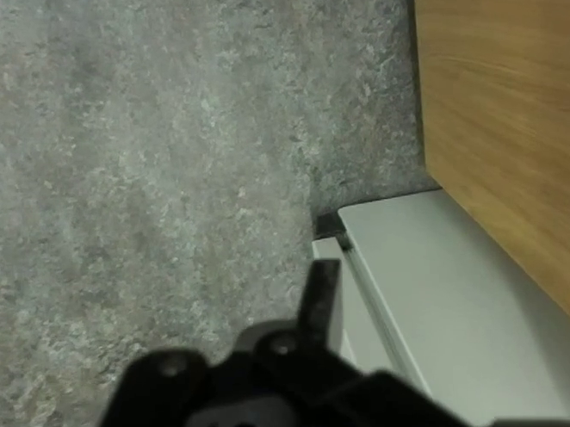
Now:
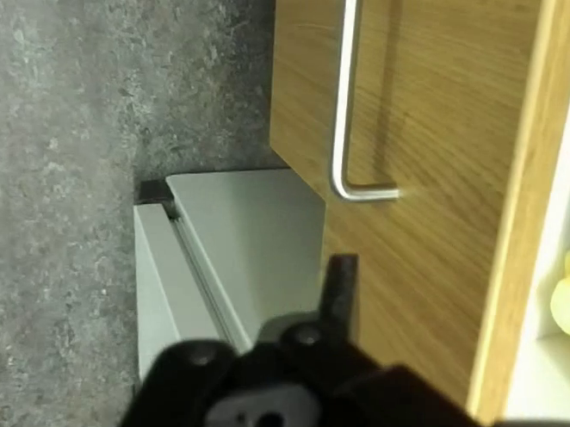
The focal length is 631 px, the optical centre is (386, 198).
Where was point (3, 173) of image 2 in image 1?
[205, 222]
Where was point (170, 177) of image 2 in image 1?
[342, 209]
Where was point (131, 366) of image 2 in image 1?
hidden
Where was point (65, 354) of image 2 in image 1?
hidden
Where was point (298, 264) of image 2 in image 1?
[462, 288]
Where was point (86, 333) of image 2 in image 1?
hidden
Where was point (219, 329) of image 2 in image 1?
[393, 357]
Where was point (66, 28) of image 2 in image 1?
[241, 91]
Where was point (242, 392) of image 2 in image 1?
on the gripper
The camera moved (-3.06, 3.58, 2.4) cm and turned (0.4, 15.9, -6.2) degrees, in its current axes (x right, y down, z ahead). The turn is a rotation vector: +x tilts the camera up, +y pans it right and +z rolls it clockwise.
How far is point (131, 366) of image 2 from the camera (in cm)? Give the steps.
Match in image 1: hidden, so can't triangulate
Depth: about 106.6 cm
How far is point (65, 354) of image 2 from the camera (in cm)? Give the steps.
Match in image 1: hidden, so can't triangulate
Depth: about 101.7 cm
